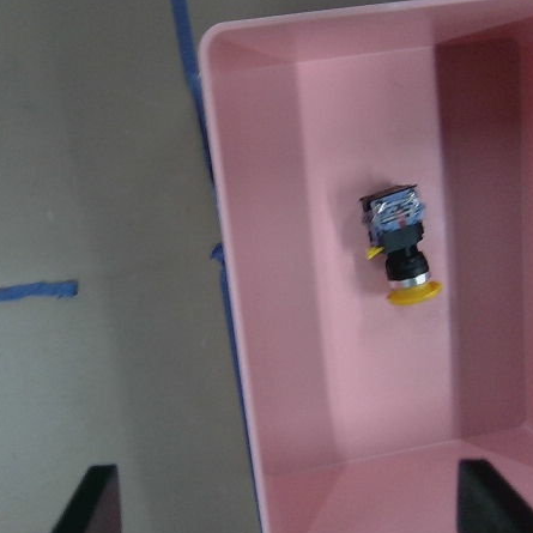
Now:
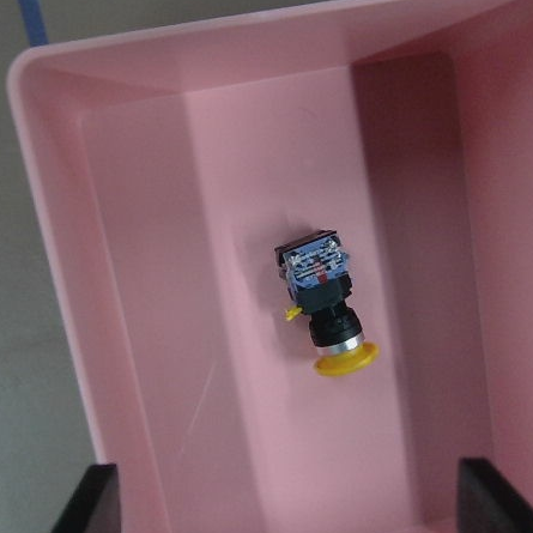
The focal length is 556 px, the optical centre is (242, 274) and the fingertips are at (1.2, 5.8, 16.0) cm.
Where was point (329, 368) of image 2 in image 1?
[399, 299]
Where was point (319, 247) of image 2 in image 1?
[401, 197]
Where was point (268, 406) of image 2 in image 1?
[343, 330]
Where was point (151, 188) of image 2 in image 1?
[264, 142]
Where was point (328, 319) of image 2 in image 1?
[403, 258]
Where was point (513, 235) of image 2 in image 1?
out of view
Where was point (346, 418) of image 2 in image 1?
[406, 344]
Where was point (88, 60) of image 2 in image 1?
[252, 33]
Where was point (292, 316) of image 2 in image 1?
[373, 255]
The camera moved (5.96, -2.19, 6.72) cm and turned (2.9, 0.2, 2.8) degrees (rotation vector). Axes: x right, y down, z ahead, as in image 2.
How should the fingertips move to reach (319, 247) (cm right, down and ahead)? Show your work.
Match in image 1: (401, 197)
Lens distortion: small
Corrected for the turn = (401, 197) rotated by (-2.9, -0.2, -2.8) degrees = (395, 218)
Shift in x = 395 - 319 = 76 px
Pixels from centre = 395 - 242 = 153 px
Depth = (focal length * move right - pixels from centre * move ahead) / shift = (556 * 5.96 - 153 * 6.72) / 76 = (3313.76 - 1028.16) / 76 = 2285.6 / 76 = 30.1 cm
Right of the camera = (x - centre x) * depth / focal length = (319 - 242) * 30.1 / 556 = 4.2 cm
Down from the camera = (y - centre y) * depth / focal length = (247 - 274) * 30.1 / 556 = -1.5 cm
Offset = (right, down, depth) - fingertips = (4.2, -1.5, 30.1) - (1.2, 5.8, 16.0) = (3.0, -7.3, 14.1) cm
Is that point where the fingertips would close? no
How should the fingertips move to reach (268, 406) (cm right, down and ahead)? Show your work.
Match in image 1: (343, 330)
Lens distortion: small
Corrected for the turn = (343, 330) rotated by (-2.9, -0.2, -2.8) degrees = (345, 354)
Shift in x = 345 - 268 = 77 px
Pixels from centre = 345 - 242 = 103 px
Depth = (focal length * move right - pixels from centre * move ahead) / shift = (556 * 5.96 - 103 * 6.72) / 77 = (3313.76 - 692.16) / 77 = 2621.6 / 77 = 34.0 cm
Right of the camera = (x - centre x) * depth / focal length = (268 - 242) * 34.0 / 556 = 1.6 cm
Down from the camera = (y - centre y) * depth / focal length = (406 - 274) * 34.0 / 556 = 8.1 cm
Offset = (right, down, depth) - fingertips = (1.6, 8.1, 34.0) - (1.2, 5.8, 16.0) = (0.4, 2.3, 18.0) cm
Is that point where the fingertips would close? no
